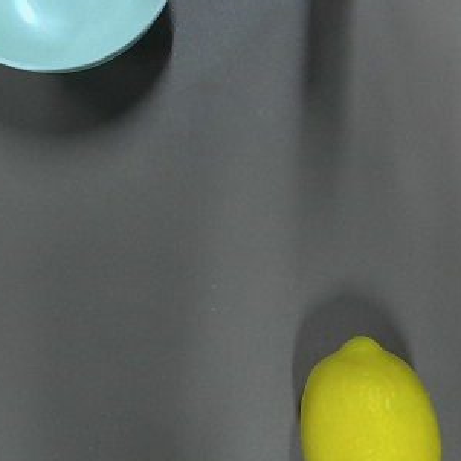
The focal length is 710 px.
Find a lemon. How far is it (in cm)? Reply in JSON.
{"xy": [368, 428], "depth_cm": 31.5}
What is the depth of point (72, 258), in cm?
39.3
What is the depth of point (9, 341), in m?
0.39
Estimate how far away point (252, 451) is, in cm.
37.2
